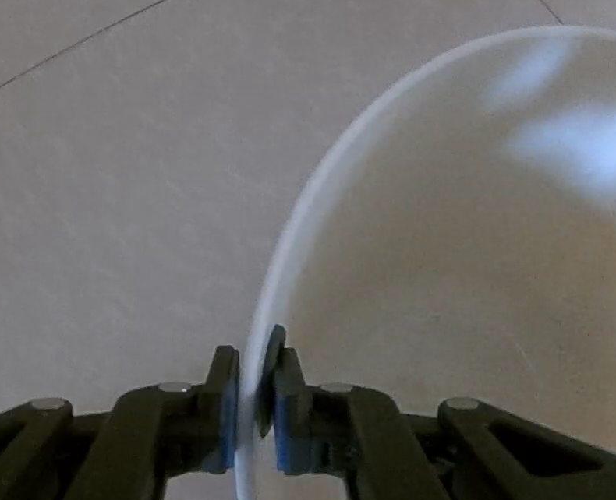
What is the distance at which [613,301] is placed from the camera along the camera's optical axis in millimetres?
235

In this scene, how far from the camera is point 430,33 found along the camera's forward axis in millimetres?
481

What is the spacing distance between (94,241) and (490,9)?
0.402 meters

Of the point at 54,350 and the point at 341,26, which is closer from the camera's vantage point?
the point at 54,350

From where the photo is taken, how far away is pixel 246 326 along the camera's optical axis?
0.387 m

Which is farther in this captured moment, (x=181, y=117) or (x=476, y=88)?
(x=181, y=117)

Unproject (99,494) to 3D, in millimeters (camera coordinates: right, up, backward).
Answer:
(-26, -31, -67)

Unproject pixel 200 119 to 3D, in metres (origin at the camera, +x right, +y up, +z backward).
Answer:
(-0.081, 0.100, -0.437)

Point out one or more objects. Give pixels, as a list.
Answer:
- round white bin (343, 153)

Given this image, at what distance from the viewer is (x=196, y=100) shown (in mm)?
443

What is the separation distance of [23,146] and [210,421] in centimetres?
39.5

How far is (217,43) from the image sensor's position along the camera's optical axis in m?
0.463

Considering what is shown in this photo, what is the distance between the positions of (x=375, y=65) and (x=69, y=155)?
0.256 m

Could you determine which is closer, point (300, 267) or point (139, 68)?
point (300, 267)

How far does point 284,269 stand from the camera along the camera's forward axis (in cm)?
14.2

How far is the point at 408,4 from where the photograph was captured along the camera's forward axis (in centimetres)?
49.0

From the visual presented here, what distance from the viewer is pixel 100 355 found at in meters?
0.377

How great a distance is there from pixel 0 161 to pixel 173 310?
0.191m
